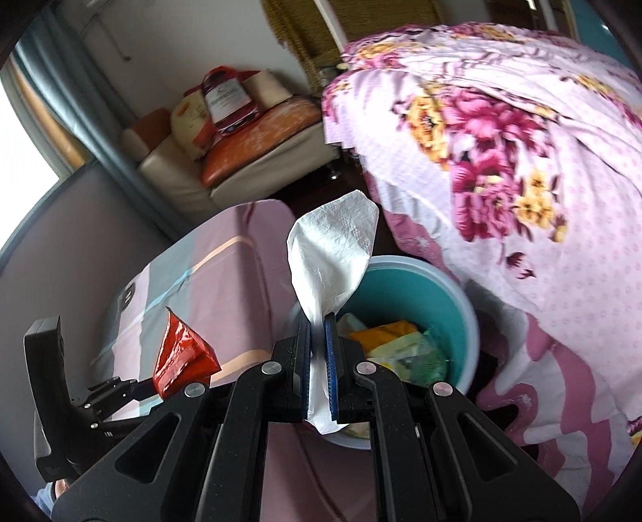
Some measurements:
The additional distance from the camera to the point at x=132, y=114, beyond the point at x=445, y=216, is seventy-one centimetres.
In the real scene, the point at x=445, y=216 and the point at x=135, y=366 are separated by fifty-seven centimetres, point to point.
The point at x=343, y=170 is more remote from the camera than the point at x=163, y=352 by one hundred eleven centimetres.
Looking through the camera, the point at x=135, y=366 is about thirty-two centimetres away.
The z-distance from the camera to the point at x=231, y=313 is twenty-nine centimetres.
